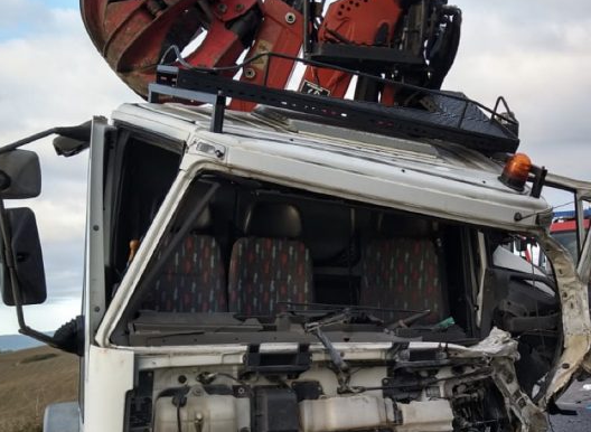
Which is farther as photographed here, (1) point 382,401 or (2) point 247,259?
(2) point 247,259

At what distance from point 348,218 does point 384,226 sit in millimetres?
217

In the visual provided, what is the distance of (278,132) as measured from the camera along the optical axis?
4174 mm

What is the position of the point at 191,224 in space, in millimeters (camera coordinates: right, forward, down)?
(-423, 3639, 37)

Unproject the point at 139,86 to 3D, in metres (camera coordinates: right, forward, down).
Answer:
(-1.07, 6.24, -0.89)

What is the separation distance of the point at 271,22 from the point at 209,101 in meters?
2.34

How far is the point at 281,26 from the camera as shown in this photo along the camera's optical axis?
6.35 m

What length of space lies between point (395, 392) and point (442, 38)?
323cm

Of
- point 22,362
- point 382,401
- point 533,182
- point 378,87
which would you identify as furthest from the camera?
point 22,362

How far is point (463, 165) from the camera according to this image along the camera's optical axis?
4.52m

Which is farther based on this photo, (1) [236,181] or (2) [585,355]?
(2) [585,355]

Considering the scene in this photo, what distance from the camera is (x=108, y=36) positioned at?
617 centimetres

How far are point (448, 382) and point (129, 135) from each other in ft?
6.04

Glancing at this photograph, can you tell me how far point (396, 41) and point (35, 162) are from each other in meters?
3.17

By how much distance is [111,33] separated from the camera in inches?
242

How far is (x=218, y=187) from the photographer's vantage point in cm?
371

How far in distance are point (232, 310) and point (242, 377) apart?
0.75m

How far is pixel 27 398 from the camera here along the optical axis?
14.3 meters

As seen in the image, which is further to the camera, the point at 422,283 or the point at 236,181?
the point at 422,283

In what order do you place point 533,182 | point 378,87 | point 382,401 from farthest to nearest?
point 378,87
point 533,182
point 382,401

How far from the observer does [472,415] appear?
418 cm

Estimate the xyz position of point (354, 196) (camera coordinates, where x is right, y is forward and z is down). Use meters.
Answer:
(0.24, 3.57, -0.08)

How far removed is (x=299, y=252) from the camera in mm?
4524
